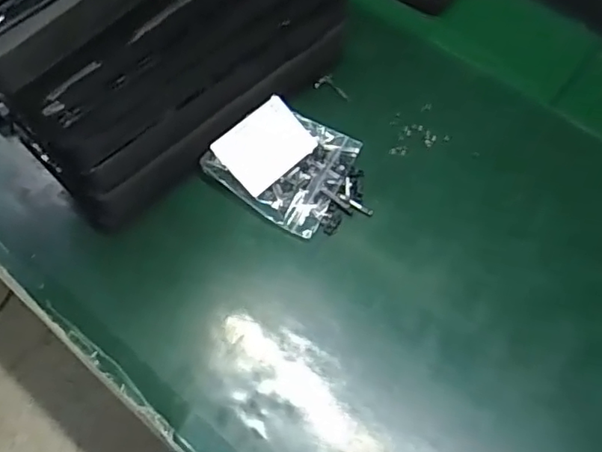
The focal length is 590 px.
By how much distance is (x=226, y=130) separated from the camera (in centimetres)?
43.8

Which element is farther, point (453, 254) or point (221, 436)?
point (453, 254)

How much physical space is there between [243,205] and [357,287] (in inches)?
4.15

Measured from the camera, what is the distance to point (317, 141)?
46.1 cm

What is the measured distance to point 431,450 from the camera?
14.75 inches

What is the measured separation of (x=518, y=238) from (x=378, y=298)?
4.52 inches

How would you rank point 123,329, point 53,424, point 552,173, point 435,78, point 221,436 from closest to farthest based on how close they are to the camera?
point 221,436
point 123,329
point 552,173
point 435,78
point 53,424

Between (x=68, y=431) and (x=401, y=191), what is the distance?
2.927 ft

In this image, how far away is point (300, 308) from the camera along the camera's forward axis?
1.380 ft

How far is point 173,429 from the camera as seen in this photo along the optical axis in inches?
14.81

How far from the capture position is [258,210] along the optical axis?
43.4 centimetres

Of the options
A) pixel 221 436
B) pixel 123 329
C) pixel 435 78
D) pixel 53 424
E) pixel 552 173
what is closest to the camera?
pixel 221 436

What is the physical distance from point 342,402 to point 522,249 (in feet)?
0.565

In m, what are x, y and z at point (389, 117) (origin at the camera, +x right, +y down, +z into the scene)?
(0.074, -0.091, 0.491)

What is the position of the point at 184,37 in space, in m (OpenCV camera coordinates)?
(-0.073, -0.117, 0.364)

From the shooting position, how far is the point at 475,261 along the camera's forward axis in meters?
0.427

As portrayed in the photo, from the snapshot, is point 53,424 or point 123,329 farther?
point 53,424

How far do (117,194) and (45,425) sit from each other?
0.835m

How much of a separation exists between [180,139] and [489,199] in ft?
0.771

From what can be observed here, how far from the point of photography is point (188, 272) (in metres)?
0.430

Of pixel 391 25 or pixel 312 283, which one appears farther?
pixel 391 25

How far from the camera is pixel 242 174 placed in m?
0.435

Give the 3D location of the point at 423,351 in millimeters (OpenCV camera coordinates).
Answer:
(84, 85, 399)
